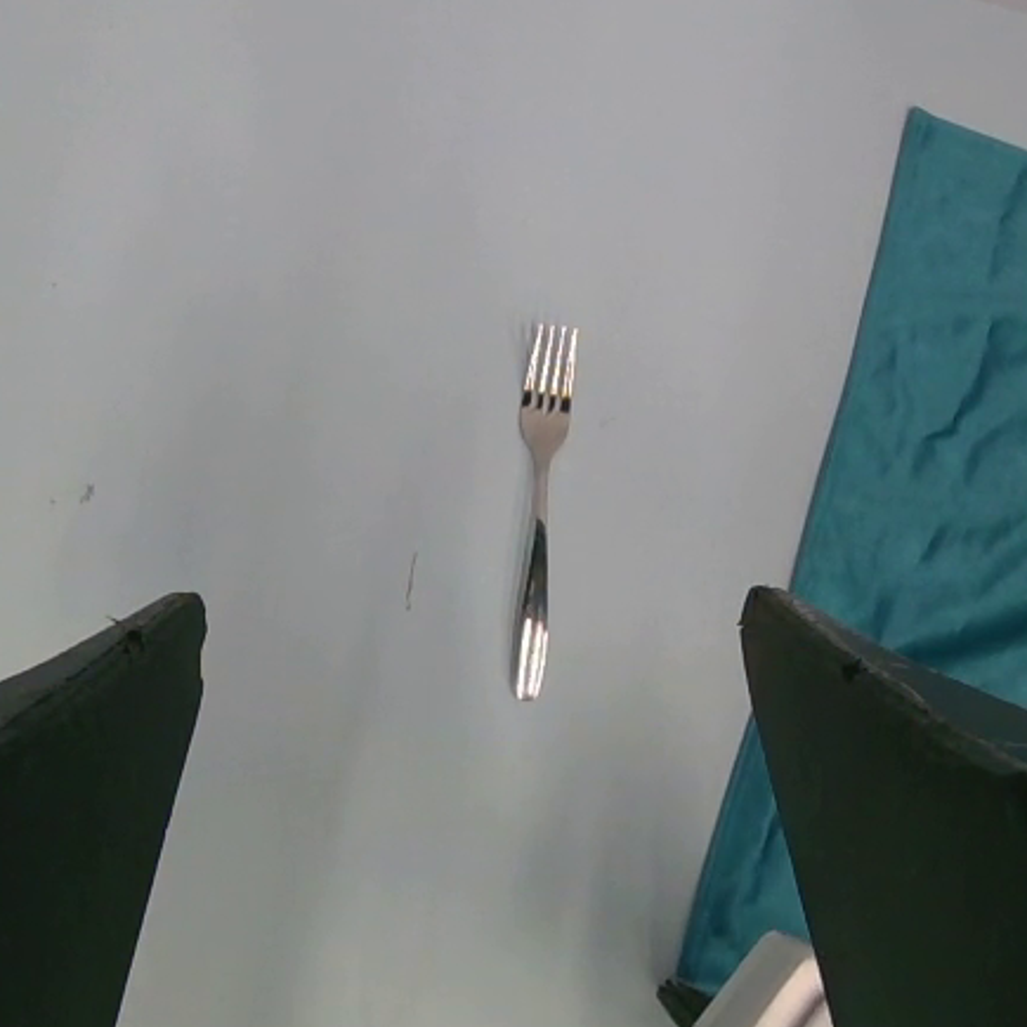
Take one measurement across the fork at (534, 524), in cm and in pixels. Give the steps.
Actual size ≈ 16.8 cm
Opposite edges: (518, 697), (553, 326)
Apparent size = √((553 - 518)² + (697 - 326)²) = 373 px
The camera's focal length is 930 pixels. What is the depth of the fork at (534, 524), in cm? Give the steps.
Depth = focal length × actual size / apparent size = 930 × 16.8 / 373 = 41.9 cm
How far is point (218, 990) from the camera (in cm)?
34.6
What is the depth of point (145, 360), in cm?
39.9
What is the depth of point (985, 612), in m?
0.429
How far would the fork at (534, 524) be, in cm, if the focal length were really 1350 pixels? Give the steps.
Depth = focal length × actual size / apparent size = 1350 × 16.8 / 373 = 60.8 cm
